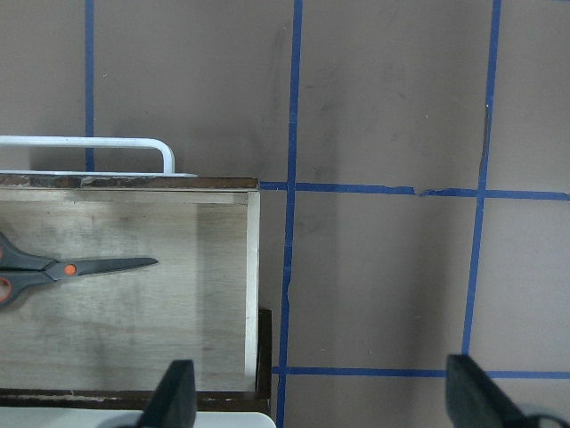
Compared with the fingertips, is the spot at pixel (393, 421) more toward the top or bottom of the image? bottom
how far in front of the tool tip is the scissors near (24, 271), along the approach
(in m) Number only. 0.222
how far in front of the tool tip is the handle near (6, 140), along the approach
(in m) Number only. 0.204
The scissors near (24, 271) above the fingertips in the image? yes
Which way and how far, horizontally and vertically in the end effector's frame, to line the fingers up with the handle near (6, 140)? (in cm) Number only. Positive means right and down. (-25.6, -10.2)
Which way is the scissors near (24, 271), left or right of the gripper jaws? left
